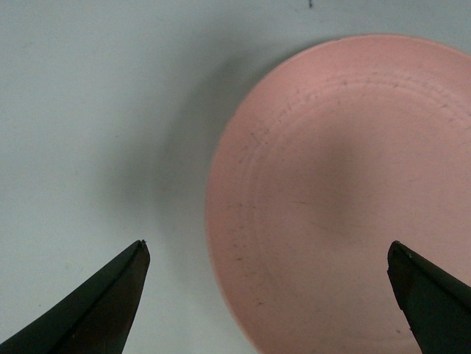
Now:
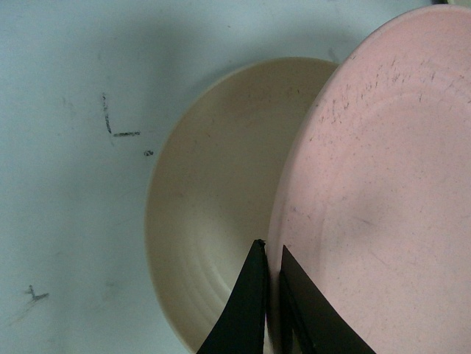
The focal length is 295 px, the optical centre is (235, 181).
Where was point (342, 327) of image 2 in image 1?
on the gripper
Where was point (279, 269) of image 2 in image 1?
on the gripper
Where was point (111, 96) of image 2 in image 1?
out of view
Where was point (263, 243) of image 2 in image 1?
on the gripper
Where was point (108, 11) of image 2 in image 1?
out of view
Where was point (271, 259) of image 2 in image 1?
on the gripper
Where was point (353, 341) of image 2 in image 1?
on the gripper
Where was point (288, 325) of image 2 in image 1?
on the gripper
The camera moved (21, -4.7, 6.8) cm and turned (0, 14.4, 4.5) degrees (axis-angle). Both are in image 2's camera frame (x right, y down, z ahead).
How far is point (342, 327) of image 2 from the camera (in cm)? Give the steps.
In image 1: it moves with the camera, so can't triangulate
Depth by eye ~ 6.5 cm
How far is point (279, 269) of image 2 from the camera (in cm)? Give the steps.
In image 1: it moves with the camera, so can't triangulate
Depth by eye ~ 8.4 cm
